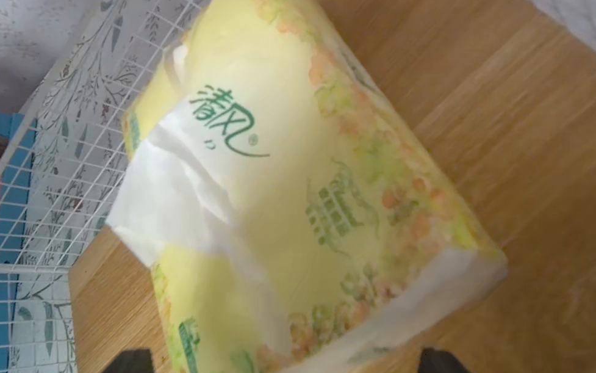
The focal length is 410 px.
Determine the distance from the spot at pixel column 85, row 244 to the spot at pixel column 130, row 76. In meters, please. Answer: 0.122 m
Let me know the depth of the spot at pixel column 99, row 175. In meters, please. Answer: 0.300 m
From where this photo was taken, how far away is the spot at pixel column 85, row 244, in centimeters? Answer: 30.1 cm
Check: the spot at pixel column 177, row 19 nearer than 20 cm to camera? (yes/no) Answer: no
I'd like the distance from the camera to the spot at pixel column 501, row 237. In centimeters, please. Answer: 12.3 cm
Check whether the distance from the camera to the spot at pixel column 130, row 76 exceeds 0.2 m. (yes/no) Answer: yes
